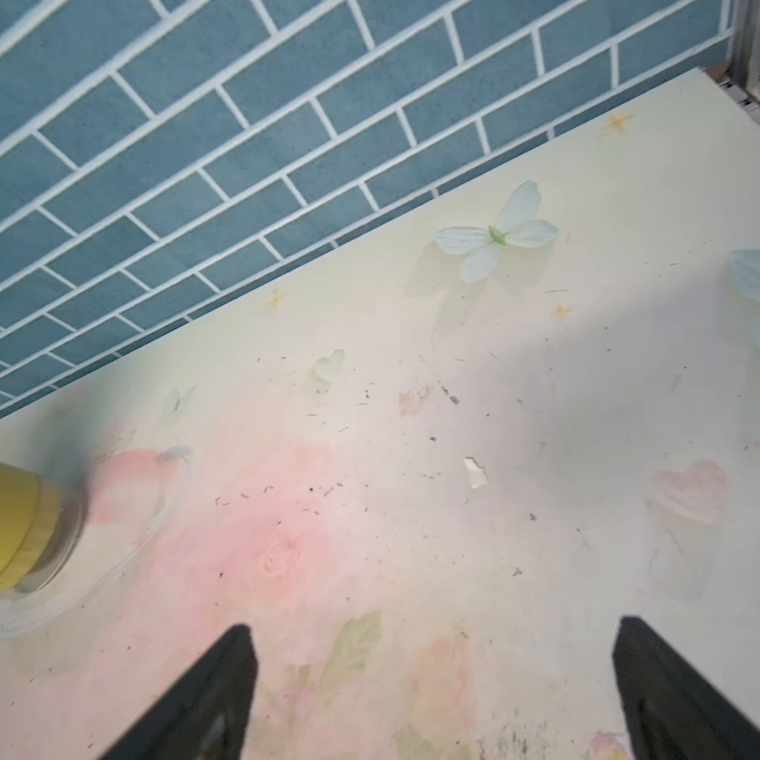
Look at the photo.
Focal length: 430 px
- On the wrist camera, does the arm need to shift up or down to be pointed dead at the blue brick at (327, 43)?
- Shift up.
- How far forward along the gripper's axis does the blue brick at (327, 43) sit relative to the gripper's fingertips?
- 366 mm along the approach axis.
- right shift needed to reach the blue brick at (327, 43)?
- nope
